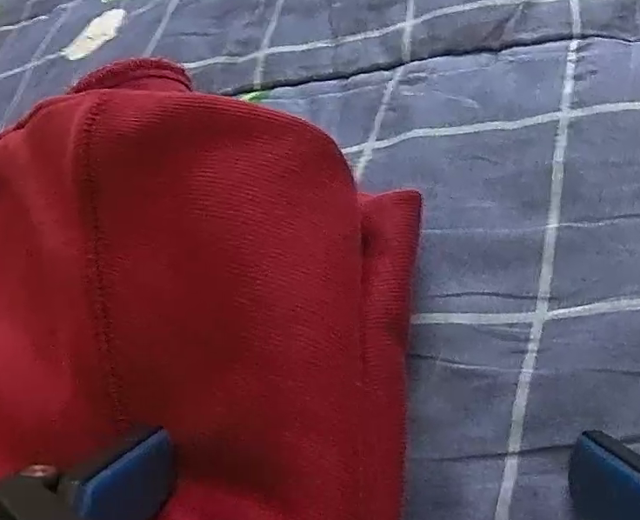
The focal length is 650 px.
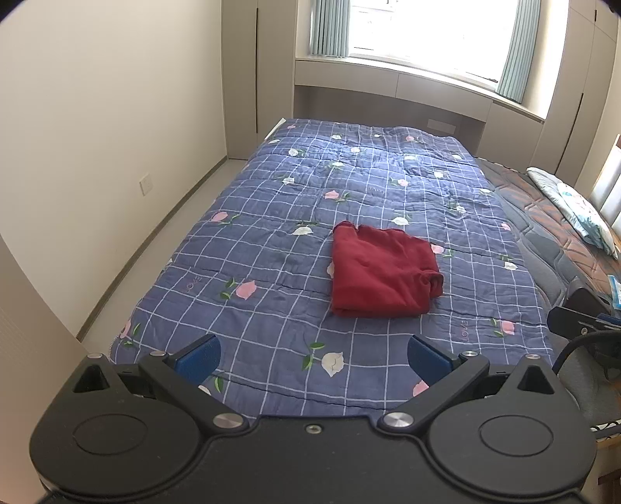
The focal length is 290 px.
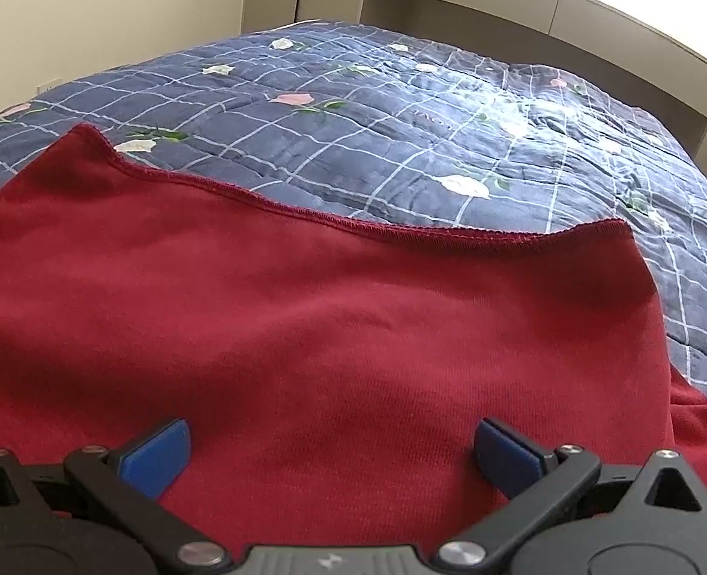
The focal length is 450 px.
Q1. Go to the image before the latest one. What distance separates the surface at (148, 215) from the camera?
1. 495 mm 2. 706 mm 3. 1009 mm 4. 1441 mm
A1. 4

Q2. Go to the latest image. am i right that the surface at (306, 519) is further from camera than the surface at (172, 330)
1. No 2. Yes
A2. 1

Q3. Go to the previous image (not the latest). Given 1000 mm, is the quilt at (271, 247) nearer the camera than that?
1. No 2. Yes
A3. 2

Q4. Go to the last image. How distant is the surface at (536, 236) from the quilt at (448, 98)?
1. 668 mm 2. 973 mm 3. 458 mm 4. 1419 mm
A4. 3

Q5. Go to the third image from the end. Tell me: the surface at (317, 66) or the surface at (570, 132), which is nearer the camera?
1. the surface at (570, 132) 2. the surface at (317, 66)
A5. 1

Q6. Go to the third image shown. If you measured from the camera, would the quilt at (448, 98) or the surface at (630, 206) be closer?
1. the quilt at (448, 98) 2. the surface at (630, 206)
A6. 2

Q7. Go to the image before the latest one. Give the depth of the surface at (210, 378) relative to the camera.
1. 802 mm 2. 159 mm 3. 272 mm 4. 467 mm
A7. 4

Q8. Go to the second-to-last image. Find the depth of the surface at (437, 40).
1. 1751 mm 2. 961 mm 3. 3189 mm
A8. 1

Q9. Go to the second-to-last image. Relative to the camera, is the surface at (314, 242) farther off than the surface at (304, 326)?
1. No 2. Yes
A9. 2

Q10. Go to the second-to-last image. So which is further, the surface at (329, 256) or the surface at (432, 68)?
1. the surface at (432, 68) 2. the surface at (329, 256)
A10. 1

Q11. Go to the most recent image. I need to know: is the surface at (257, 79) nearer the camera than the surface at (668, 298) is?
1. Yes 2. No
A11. 2

